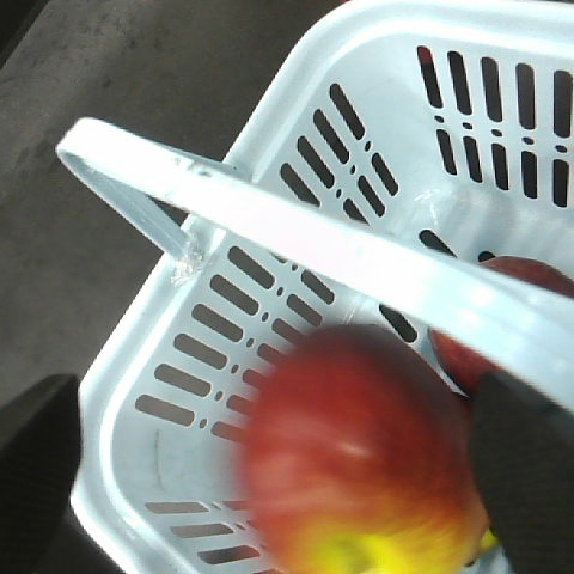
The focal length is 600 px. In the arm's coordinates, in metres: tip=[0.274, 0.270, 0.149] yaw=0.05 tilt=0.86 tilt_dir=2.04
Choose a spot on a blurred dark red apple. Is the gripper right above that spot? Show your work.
Blurred dark red apple: at (356, 460)
Going straight down, the gripper lands at: (370, 454)
Gap right in the picture ≈ -0.003 m
Gap up in the picture ≈ -0.002 m
Picture right, in the arm's axes = (cos(yaw), sin(yaw)) = (cos(0.05), sin(0.05)) = (0.999, 0.050)
Picture up, in the arm's axes = (-sin(yaw), cos(yaw)) = (-0.050, 0.999)
Move = gap right × picture right + gap up × picture up = -0.003 × (0.999, 0.050) + (-0.002) × (-0.050, 0.999) = (-0.003, -0.002) m
Goal = tip + move = (0.274, 0.270) + (-0.003, -0.002) = (0.271, 0.268) m
Length of the move = √((-0.003)² + (-0.002)²) = 0.004 m
Lined up (within 0.02 m)? 0.004 < 0.02, so yes
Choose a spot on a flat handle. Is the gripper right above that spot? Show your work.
Flat handle: at (374, 276)
Going straight down, the gripper lands at: (370, 454)
Gap right in the picture ≈ 0.021 m
Gap up in the picture ≈ 0.028 m
Picture right, in the arm's axes = (cos(yaw), sin(yaw)) = (cos(0.05), sin(0.05)) = (0.999, 0.050)
Picture up, in the arm's axes = (-sin(yaw), cos(yaw)) = (-0.050, 0.999)
Move = gap right × picture right + gap up × picture up = 0.021 × (0.999, 0.050) + 0.028 × (-0.050, 0.999) = (0.020, 0.029) m
Goal = tip + move = (0.274, 0.270) + (0.020, 0.029) = (0.294, 0.299) m
Length of the move = √(0.020² + 0.029²) = 0.035 m
Lined up (within 0.02 m)? 0.035 ≥ 0.02, so no
